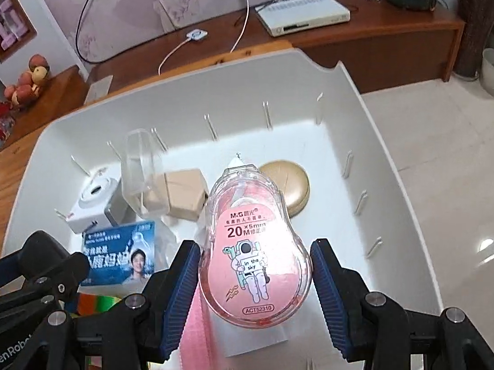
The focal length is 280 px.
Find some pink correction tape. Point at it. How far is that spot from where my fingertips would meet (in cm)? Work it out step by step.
Where the fingertips would meet: at (258, 251), depth ≈ 12.9 cm
Pink correction tape: at (255, 268), depth ≈ 10.6 cm
Ahead = object depth - fingertip depth = 10.6 - 12.9 = -2.3 cm
Right of the fingertips ≈ -0.1 cm
Down from the fingertips ≈ 0.0 cm
Total distance = √(ahead² + right² + down²) = √((-2.3)² + (-0.1)² + 0.0²) = 2.3 cm
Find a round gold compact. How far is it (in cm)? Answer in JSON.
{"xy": [288, 176], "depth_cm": 23.4}
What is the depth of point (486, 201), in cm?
78.9
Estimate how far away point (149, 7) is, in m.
0.99
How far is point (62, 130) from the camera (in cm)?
25.0
